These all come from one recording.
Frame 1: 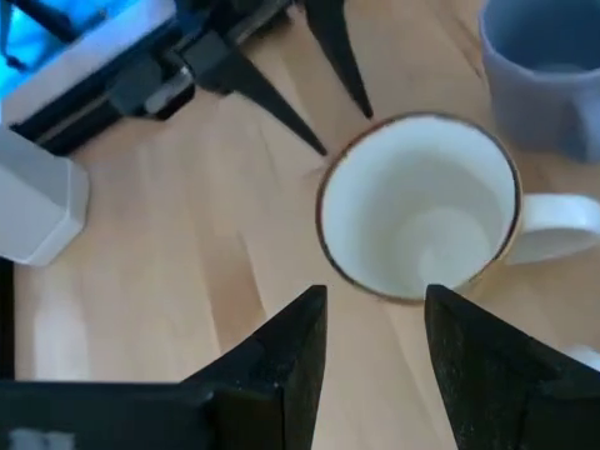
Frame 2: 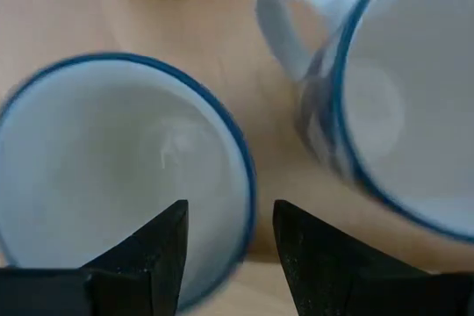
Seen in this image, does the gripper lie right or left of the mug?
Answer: left
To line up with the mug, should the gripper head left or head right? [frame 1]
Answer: right
